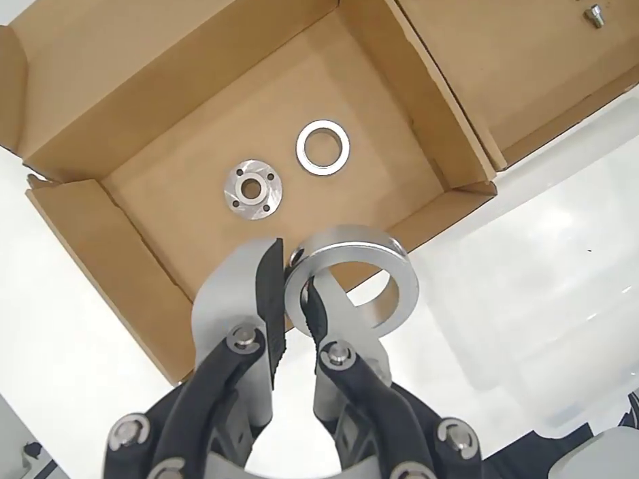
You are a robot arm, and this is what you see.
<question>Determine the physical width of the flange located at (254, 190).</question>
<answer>Looks like 5.7 centimetres.</answer>
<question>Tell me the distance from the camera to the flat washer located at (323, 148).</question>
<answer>Roughly 31.2 centimetres.</answer>
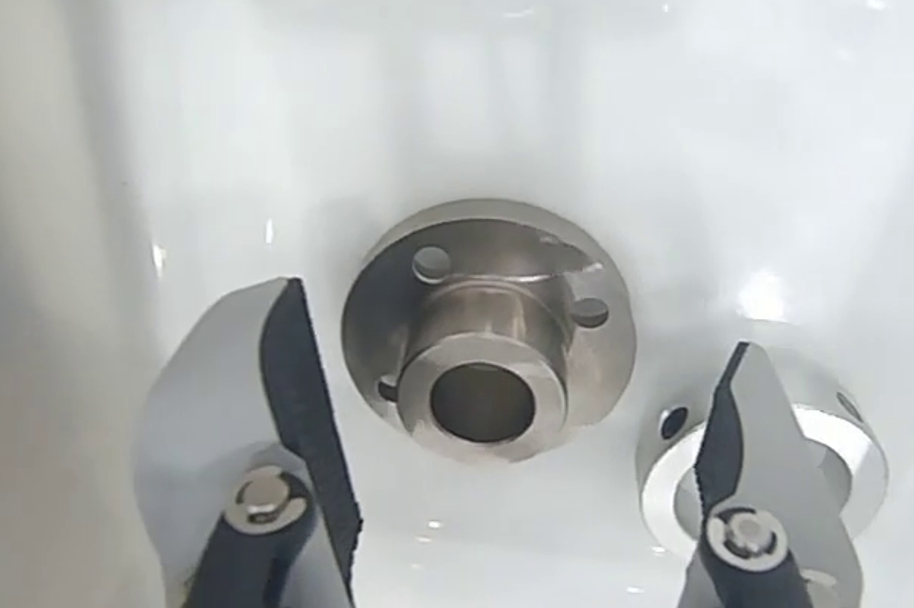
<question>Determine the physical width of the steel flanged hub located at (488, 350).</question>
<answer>Looks like 5.3 centimetres.</answer>
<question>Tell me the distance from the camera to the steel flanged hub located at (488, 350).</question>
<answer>Roughly 11.8 centimetres.</answer>
